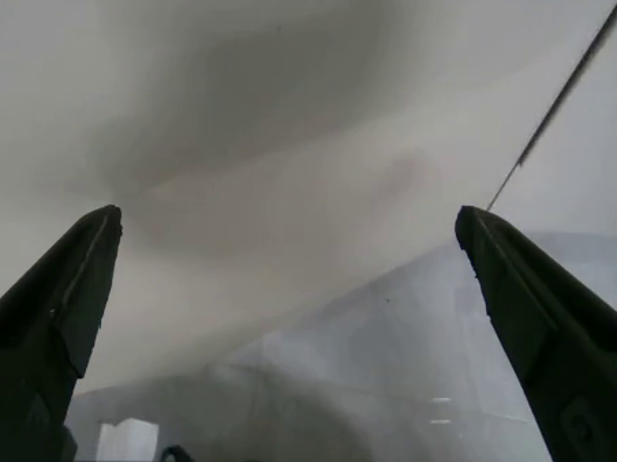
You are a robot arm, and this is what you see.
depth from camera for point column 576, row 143 30.1 cm
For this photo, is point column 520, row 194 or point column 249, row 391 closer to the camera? point column 520, row 194
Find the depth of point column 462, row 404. 60.4 cm
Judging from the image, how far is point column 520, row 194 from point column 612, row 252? 32.6 cm
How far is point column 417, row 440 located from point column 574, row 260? 32.2 cm
